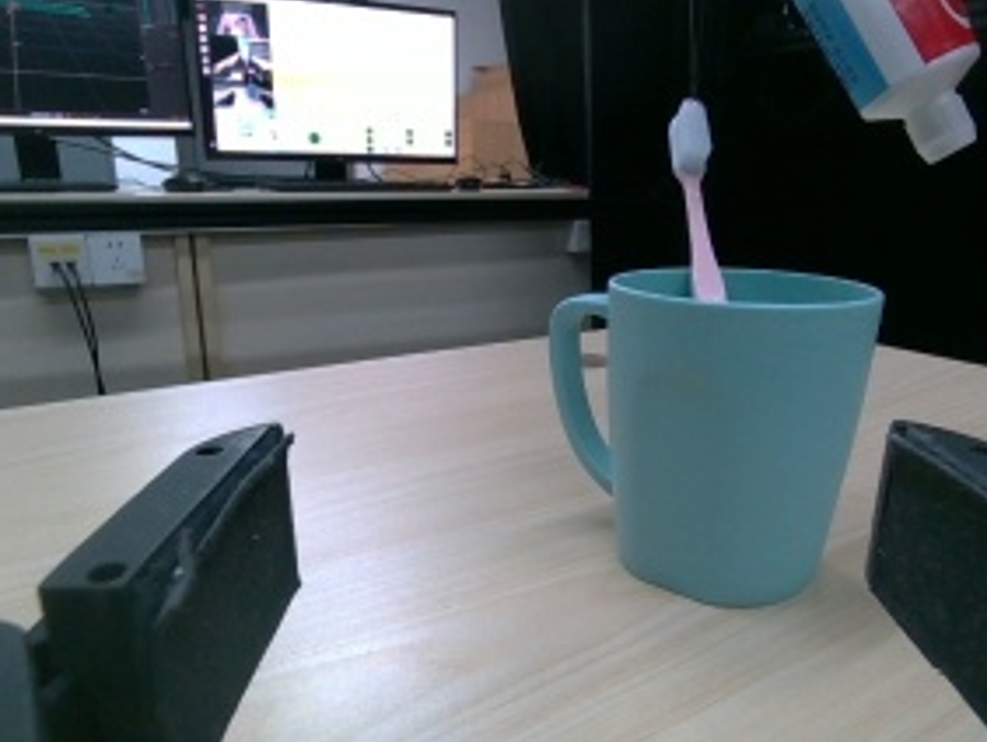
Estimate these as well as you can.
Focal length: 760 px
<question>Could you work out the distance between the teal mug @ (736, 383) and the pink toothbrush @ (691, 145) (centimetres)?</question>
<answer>12.0 centimetres</answer>
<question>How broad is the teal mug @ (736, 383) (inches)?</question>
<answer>4.1 inches</answer>
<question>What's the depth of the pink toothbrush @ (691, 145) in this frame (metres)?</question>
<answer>0.293 metres</answer>
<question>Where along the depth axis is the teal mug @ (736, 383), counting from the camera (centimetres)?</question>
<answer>21.9 centimetres</answer>
